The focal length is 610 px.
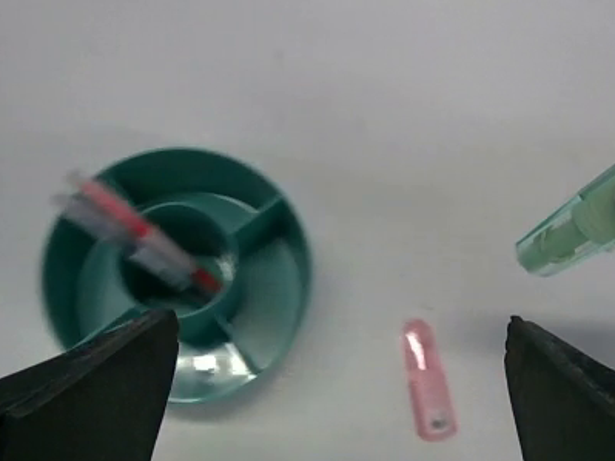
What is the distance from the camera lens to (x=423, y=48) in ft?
1.690

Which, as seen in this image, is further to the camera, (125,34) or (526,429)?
(125,34)

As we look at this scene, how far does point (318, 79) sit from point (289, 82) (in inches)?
0.95

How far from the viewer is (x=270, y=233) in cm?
39.9

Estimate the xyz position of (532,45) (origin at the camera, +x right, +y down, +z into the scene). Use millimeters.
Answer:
(199, -164, 527)

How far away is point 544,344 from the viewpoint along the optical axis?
11.5cm

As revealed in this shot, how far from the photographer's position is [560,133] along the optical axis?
19.83 inches

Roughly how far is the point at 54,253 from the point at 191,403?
0.118 metres

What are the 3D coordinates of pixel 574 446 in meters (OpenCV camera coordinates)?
(0.044, 0.036, 0.095)

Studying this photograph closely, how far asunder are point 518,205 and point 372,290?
142mm

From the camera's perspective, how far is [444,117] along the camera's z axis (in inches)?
19.58

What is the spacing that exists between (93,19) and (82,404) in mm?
455

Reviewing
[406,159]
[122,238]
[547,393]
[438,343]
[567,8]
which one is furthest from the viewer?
[567,8]

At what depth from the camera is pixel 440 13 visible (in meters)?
0.528

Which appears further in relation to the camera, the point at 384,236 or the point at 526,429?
the point at 384,236

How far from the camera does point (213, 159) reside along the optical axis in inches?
14.63

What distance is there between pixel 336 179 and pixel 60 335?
229 millimetres

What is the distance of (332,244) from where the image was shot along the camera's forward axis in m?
0.456

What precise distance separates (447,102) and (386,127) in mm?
60

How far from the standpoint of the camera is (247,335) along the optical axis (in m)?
0.411

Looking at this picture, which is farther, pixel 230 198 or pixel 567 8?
pixel 567 8

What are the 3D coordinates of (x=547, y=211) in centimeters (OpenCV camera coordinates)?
(19.6, -1.5, 48.0)

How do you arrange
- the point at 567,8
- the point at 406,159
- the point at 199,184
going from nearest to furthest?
1. the point at 199,184
2. the point at 406,159
3. the point at 567,8
